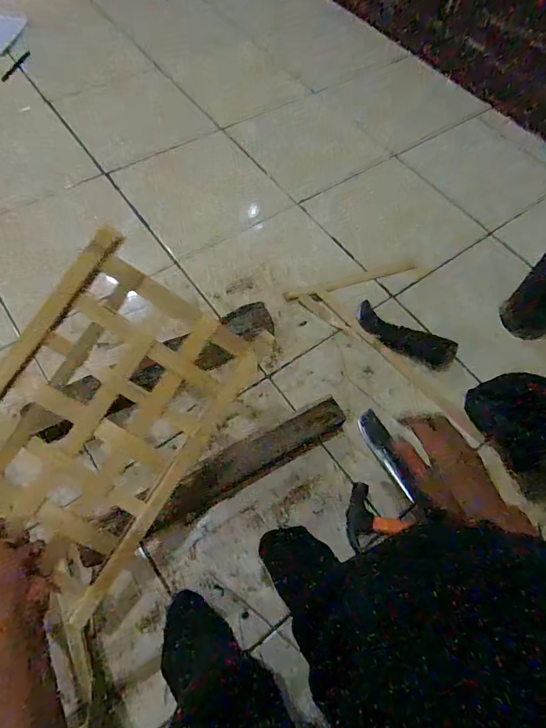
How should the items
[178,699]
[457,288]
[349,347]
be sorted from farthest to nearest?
[457,288], [349,347], [178,699]

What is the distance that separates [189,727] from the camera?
47.7 cm

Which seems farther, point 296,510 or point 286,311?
point 286,311

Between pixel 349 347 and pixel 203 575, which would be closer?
pixel 203 575

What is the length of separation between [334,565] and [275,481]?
5.50 inches

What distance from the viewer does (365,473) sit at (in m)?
0.635

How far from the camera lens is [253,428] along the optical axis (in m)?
0.659

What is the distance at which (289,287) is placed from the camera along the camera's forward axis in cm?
78.3

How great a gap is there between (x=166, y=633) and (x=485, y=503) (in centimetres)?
42.1

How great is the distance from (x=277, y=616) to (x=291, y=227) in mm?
689

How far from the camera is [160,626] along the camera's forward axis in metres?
0.531

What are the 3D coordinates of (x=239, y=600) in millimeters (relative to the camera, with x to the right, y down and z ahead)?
(-45, 315, 554)

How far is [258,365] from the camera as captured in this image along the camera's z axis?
2.307ft

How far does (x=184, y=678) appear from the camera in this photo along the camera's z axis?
19.87 inches

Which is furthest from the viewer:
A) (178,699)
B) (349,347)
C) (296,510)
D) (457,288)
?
(457,288)

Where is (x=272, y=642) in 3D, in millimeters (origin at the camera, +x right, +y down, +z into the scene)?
(0, 354, 529)

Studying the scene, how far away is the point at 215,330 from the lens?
69.5 cm

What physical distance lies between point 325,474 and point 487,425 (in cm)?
28.1

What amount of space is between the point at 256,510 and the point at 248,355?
0.815ft

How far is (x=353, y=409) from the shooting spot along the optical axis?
691 mm

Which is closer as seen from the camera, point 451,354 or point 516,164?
point 451,354

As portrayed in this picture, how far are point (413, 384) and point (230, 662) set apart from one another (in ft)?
1.617

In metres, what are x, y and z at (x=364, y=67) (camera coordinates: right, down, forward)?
(0.191, -0.617, 0.868)
